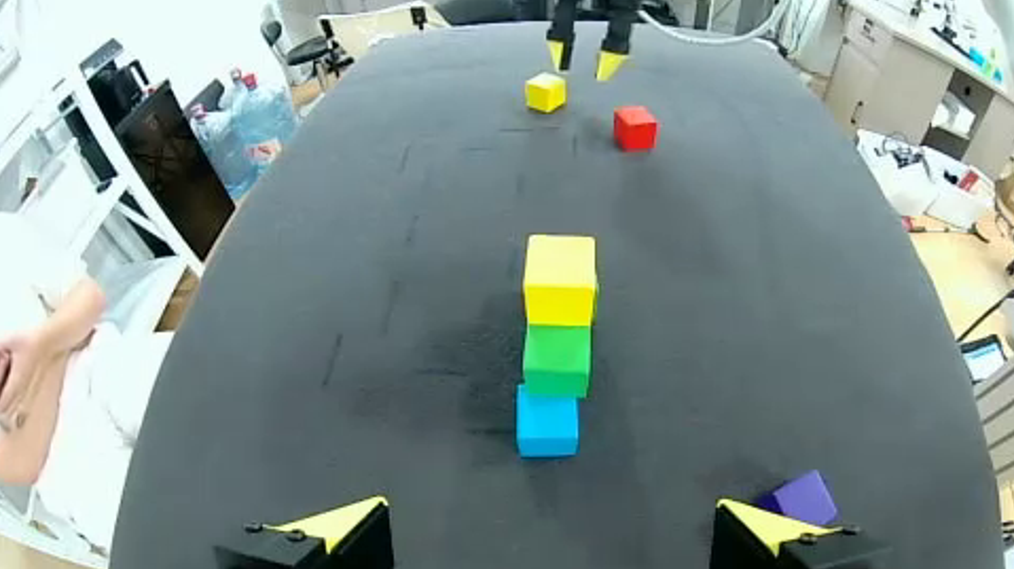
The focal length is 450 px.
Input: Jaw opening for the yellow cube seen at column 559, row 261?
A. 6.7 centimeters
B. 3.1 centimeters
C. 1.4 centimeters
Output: B
